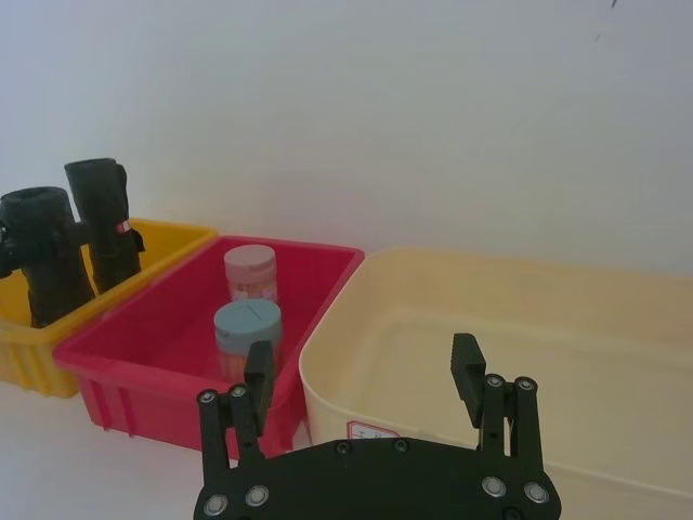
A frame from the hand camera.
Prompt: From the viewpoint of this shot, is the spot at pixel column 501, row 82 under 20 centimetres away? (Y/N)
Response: N

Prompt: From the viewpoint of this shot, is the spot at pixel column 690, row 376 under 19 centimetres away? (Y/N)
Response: N

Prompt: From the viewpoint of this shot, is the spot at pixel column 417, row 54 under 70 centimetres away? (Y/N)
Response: Y

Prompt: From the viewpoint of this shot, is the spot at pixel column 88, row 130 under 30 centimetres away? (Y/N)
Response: N

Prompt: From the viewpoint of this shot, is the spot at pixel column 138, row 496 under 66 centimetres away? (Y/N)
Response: Y

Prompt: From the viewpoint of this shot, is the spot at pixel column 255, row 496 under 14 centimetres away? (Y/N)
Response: Y

